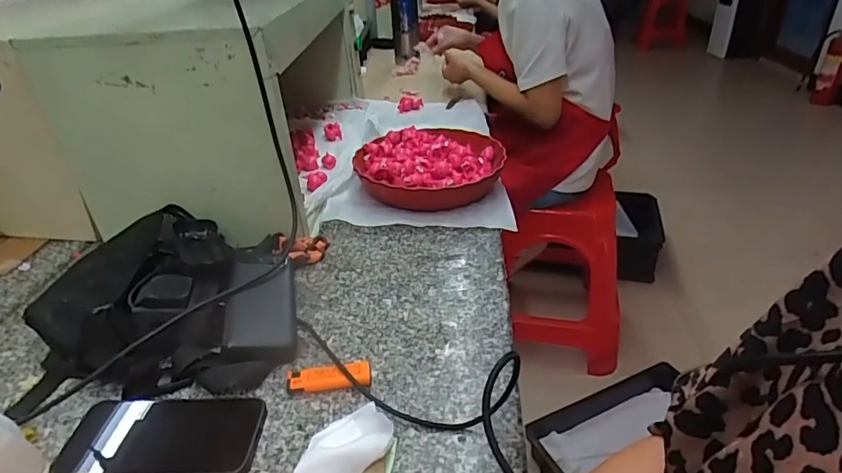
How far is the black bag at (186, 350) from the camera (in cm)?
57.7
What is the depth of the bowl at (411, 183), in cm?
84.1
